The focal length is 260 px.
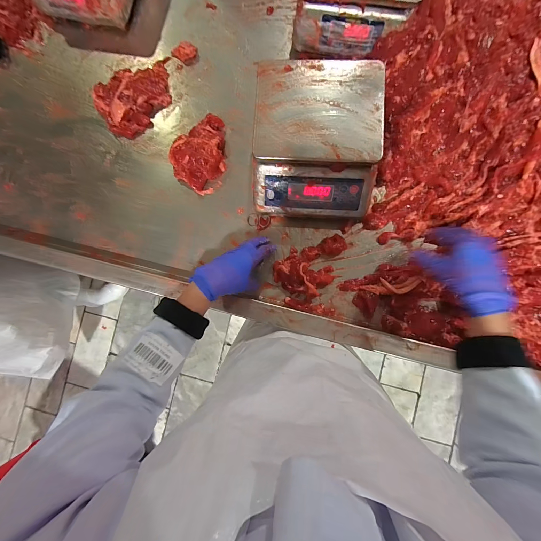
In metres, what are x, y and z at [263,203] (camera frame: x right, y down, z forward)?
(-0.013, -0.132, 0.514)

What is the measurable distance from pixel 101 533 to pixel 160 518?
0.113ft

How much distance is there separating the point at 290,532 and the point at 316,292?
42.1cm

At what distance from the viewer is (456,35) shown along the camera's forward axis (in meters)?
0.50

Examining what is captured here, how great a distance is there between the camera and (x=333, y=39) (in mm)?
533

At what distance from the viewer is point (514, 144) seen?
0.46 meters

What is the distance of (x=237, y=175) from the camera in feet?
1.87

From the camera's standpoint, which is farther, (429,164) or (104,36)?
(104,36)

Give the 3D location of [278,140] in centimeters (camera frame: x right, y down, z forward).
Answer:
(1.4, -22.8, 45.2)

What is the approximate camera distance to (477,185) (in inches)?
19.45

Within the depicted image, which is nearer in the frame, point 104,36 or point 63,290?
point 104,36

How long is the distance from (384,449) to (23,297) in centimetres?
132.3

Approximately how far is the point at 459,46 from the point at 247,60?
0.43m

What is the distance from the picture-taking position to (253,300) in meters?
0.51

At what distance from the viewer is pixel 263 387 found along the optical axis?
10.48 inches

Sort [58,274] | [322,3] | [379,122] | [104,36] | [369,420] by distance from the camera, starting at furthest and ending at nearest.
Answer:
[58,274] > [104,36] > [322,3] > [379,122] > [369,420]

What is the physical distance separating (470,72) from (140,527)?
742mm

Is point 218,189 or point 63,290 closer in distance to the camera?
point 218,189

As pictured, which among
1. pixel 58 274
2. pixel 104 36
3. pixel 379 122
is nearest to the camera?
pixel 379 122

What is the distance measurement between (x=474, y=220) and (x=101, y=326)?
65.77 inches

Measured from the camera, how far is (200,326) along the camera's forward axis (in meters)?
0.41

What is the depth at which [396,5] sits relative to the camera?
18.68 inches

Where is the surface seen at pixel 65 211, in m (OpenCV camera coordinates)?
(-0.453, -0.131, 0.574)
